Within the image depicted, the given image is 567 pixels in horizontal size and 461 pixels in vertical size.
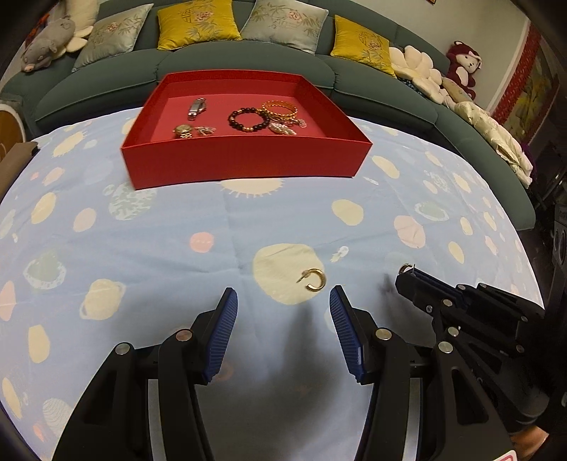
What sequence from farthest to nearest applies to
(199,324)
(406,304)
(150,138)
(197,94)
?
1. (197,94)
2. (150,138)
3. (406,304)
4. (199,324)

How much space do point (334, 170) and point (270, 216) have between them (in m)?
0.094

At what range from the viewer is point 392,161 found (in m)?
0.296

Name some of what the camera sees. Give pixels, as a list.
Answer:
- gold hoop earring [314,279]

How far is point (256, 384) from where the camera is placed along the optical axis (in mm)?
112

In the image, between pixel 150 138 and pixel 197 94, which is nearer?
pixel 150 138

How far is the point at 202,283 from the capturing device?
0.142 metres

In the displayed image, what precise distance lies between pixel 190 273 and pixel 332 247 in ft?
0.374

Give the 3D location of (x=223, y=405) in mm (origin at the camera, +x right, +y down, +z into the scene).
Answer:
(-37, 100, 100)

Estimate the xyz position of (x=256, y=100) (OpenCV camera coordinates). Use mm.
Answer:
(-47, -230, 315)

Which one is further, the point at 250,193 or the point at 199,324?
the point at 250,193

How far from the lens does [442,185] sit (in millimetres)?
307

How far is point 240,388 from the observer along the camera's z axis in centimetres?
10.9

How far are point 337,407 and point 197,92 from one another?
17.47 inches

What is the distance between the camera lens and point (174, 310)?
4.98 inches

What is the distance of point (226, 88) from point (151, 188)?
0.248 metres

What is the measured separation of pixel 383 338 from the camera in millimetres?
73

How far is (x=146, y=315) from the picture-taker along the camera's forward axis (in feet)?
0.391
